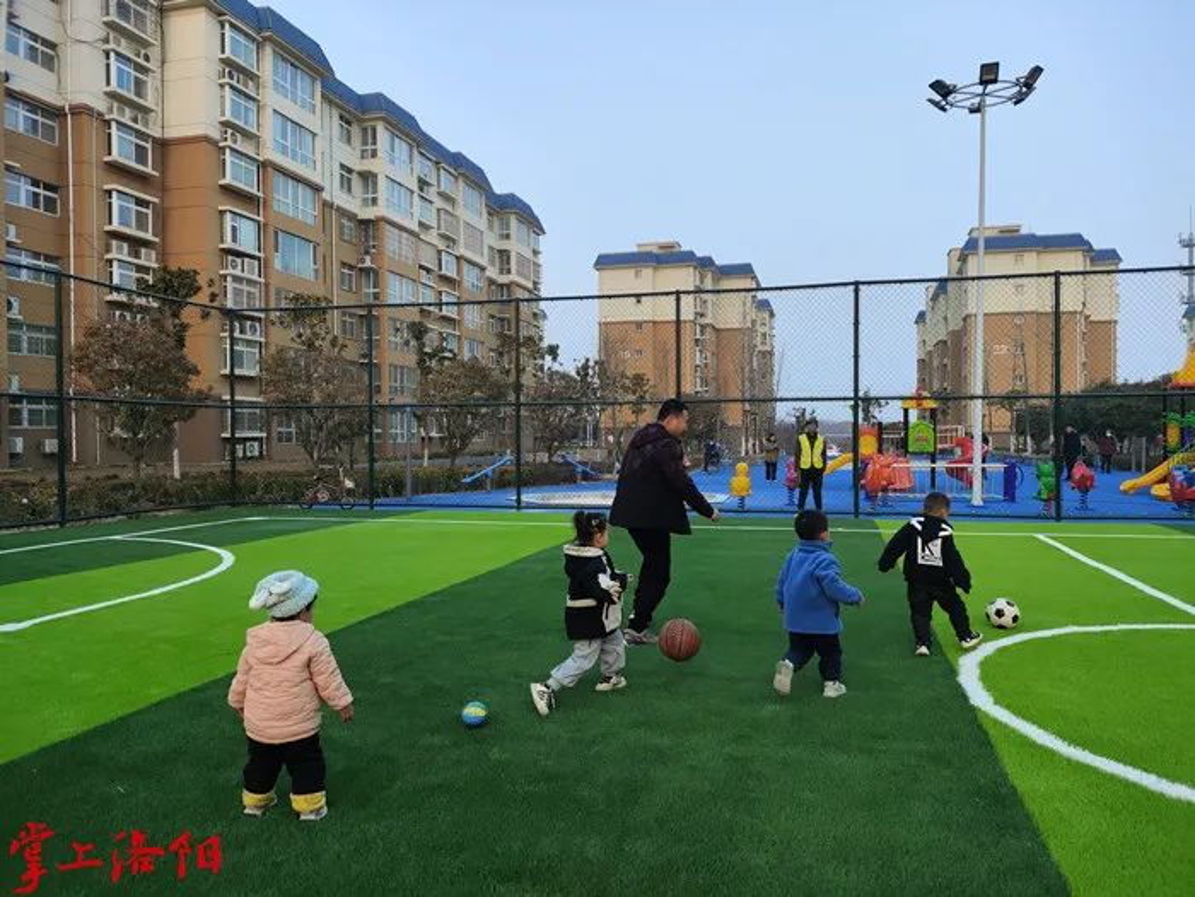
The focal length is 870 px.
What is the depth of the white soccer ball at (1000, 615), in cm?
702.7
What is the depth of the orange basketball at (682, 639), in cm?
593.4
